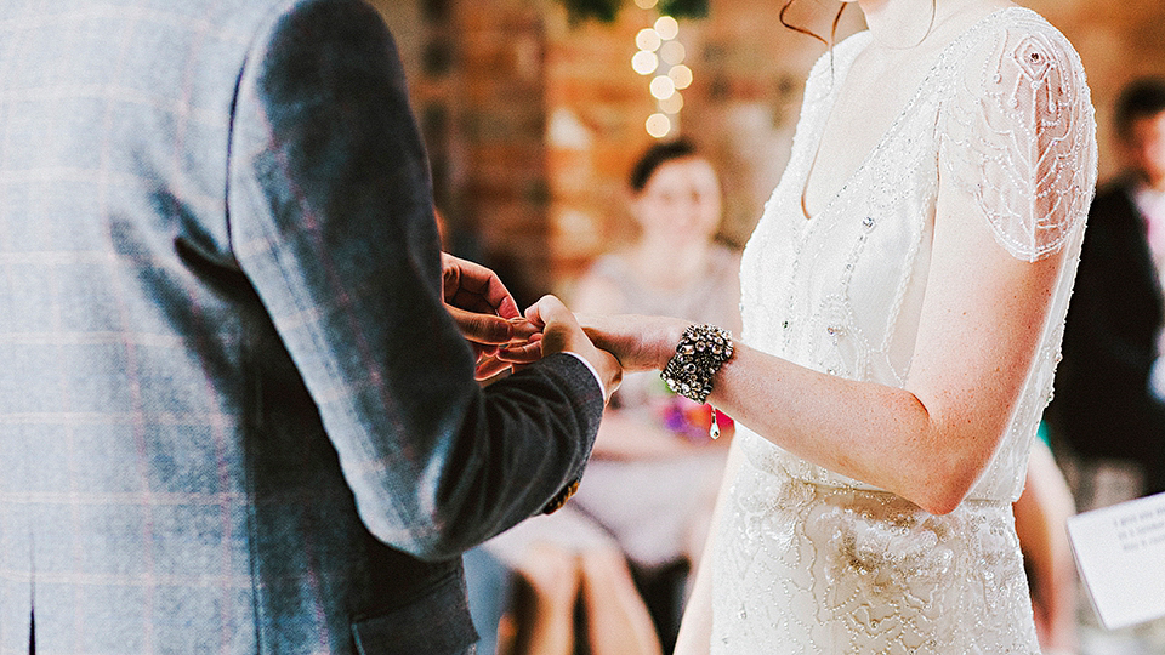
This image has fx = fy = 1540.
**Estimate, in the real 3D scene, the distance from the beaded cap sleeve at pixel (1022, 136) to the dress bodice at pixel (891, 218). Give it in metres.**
Best guess: 0.13m.

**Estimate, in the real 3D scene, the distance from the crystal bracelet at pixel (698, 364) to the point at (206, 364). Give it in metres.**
Best guess: 0.39m.

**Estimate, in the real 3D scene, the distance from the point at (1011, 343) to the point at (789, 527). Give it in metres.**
Best guess: 0.28m.

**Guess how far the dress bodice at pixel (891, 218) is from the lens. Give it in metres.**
1.22m from the camera.

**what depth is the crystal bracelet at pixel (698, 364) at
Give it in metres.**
It's roughly 1.21m from the lens.

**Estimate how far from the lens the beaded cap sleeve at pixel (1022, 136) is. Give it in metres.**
1.14m, roughly.

